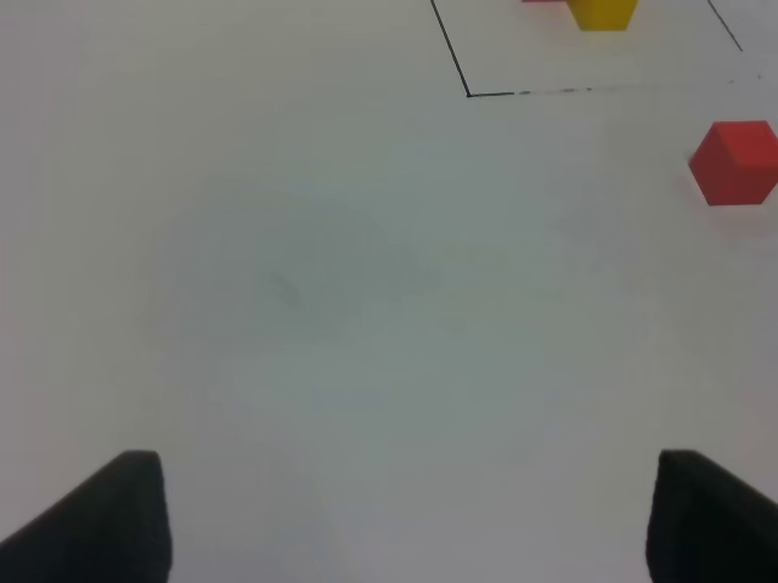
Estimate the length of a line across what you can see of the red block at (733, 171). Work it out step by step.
Physical size ≈ 5.4 cm
Endpoints: (733, 122), (733, 204)
Size in pixels = 204 - 122 = 82 px
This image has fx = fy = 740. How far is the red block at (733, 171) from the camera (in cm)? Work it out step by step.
Distance from the camera = focal length × physical size / size in pixels = 740 × 5.4 / 82 = 48.7 cm
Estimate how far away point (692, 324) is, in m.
0.43
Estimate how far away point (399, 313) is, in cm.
41.8
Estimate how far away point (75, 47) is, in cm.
52.2
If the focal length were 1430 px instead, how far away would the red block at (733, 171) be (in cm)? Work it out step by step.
Distance from the camera = focal length × physical size / size in pixels = 1430 × 5.4 / 82 = 94.2 cm
